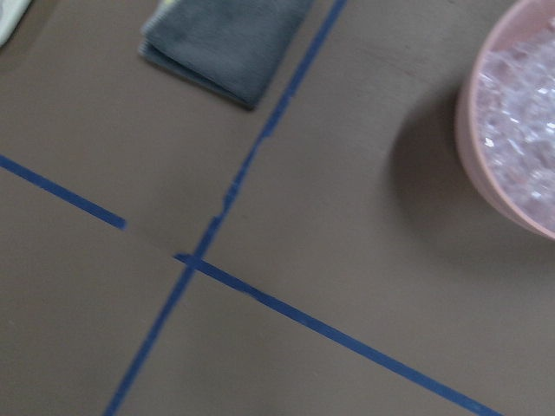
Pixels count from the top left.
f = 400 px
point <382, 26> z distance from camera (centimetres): 37.3
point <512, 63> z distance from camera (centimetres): 34.3
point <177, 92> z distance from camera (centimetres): 36.9
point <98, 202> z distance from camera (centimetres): 36.2
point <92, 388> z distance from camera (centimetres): 35.1
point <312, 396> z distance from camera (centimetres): 35.1
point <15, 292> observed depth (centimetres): 35.7
